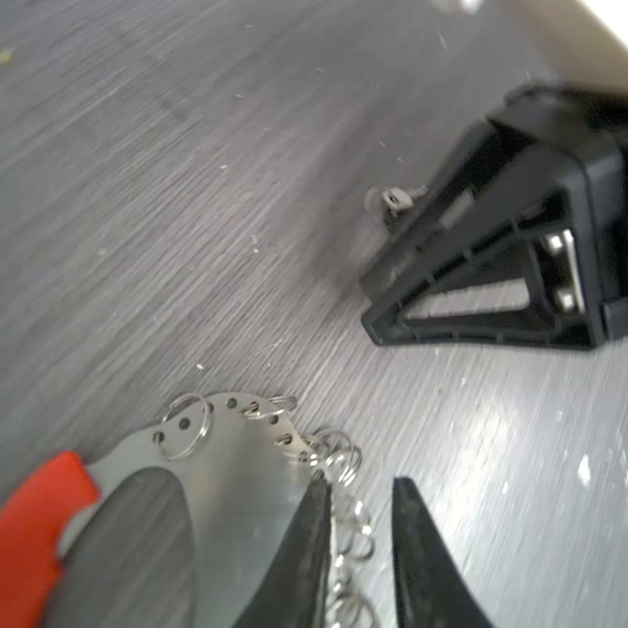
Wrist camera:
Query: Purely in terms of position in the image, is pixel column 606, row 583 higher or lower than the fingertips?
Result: Pixel column 606, row 583 is lower in the image.
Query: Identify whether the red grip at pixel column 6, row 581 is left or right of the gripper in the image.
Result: Should be left.
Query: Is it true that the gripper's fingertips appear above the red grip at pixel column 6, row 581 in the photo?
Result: Yes.
